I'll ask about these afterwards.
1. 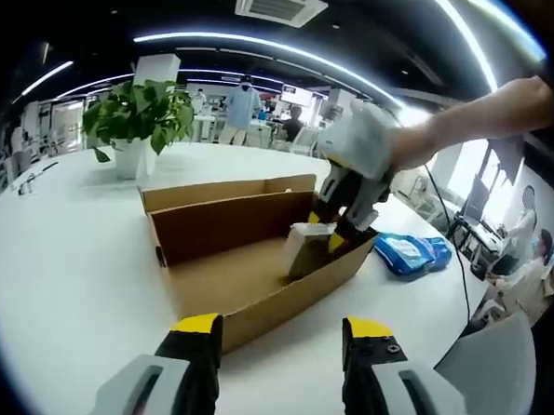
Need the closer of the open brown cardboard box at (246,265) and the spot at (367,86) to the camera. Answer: the open brown cardboard box at (246,265)
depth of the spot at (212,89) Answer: around 529.3cm
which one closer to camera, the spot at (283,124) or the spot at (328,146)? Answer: the spot at (328,146)
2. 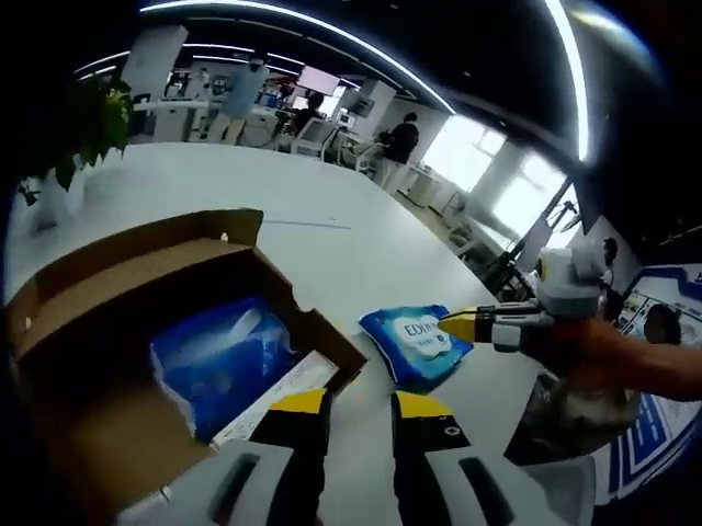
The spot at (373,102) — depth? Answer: around 271.5cm
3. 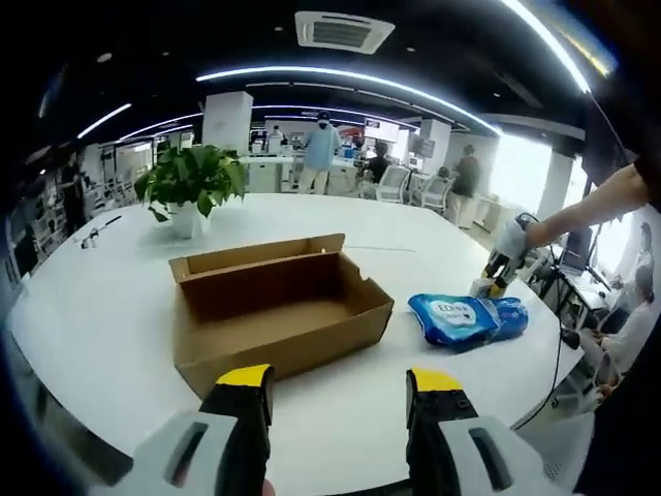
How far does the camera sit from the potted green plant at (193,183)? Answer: around 45.6cm
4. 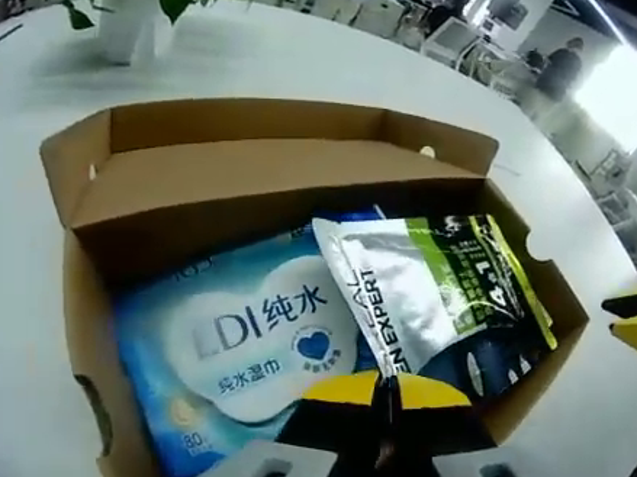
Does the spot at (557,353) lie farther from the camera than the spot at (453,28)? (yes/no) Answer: no
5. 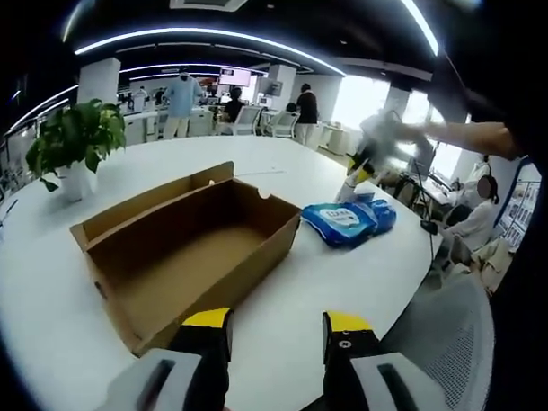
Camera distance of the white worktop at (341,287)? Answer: around 28.6cm
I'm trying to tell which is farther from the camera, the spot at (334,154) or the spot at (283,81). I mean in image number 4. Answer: the spot at (283,81)
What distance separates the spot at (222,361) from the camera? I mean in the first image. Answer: around 14.9cm
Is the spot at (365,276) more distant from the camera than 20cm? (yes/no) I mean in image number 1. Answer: yes
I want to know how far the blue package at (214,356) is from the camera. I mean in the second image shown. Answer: around 14.4cm
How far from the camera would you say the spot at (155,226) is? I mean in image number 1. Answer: around 20.7cm
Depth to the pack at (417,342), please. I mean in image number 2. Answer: around 29.7cm
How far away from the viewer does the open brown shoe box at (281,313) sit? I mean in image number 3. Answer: around 36.9cm
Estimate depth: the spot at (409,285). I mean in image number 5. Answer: around 30.2cm
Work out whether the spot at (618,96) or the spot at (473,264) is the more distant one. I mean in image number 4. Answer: the spot at (618,96)
